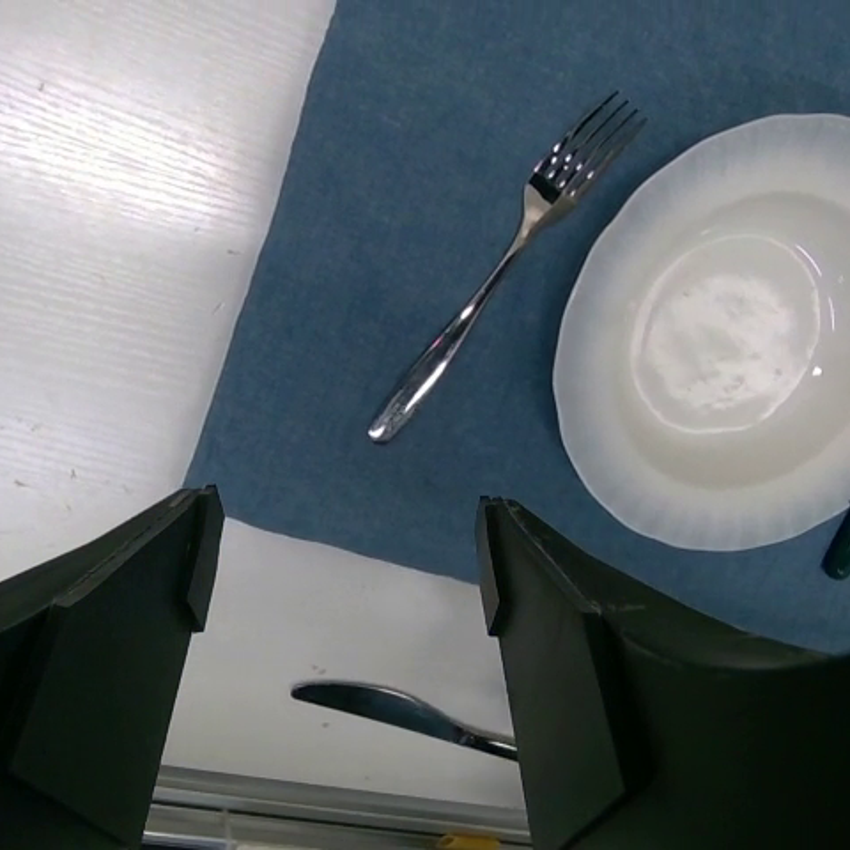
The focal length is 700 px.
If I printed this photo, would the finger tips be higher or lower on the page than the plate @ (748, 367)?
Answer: lower
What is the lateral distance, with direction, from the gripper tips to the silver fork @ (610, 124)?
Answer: 11.2 centimetres to the right
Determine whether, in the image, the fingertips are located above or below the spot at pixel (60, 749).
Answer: above
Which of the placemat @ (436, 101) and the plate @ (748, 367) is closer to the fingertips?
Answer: the placemat
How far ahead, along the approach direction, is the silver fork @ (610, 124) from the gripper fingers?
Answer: about 22.5 centimetres
